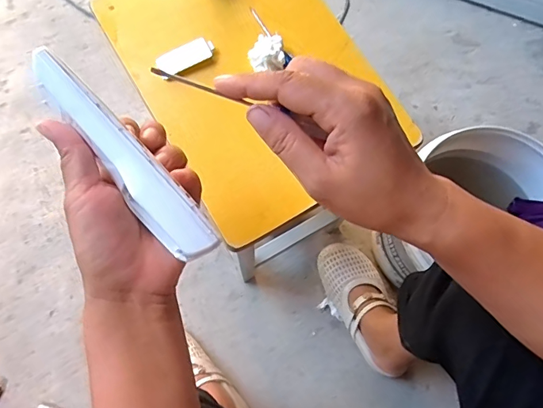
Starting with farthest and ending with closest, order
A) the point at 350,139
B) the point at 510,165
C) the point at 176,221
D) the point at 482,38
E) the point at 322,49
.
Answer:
the point at 482,38 > the point at 510,165 > the point at 322,49 > the point at 176,221 > the point at 350,139

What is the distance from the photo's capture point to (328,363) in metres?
0.798

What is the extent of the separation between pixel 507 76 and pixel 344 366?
2.381 ft

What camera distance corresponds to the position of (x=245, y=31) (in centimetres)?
47.7

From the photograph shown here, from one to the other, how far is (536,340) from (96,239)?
1.000ft

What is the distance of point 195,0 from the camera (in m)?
0.484

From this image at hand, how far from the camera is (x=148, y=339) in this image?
272mm

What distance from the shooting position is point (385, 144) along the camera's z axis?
0.246 m

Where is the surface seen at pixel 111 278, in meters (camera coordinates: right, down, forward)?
(-0.099, 0.046, 0.268)

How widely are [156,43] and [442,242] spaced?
14.49 inches

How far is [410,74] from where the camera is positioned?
96.0 cm

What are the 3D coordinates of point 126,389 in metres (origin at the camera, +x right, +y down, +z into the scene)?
(-0.088, 0.113, 0.264)

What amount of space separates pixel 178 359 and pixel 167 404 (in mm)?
28

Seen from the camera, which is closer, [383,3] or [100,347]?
[100,347]

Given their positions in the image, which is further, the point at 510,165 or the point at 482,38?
the point at 482,38

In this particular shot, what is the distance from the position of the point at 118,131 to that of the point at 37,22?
876mm

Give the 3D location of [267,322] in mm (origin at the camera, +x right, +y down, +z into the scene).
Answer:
(-8, 222, 812)

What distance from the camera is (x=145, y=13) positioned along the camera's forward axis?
18.91 inches

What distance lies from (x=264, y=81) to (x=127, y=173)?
0.327ft

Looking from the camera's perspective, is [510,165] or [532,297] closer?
[532,297]

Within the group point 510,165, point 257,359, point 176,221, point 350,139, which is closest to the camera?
point 350,139

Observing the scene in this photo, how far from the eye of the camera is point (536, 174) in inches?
27.01

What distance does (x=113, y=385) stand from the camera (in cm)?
26.4
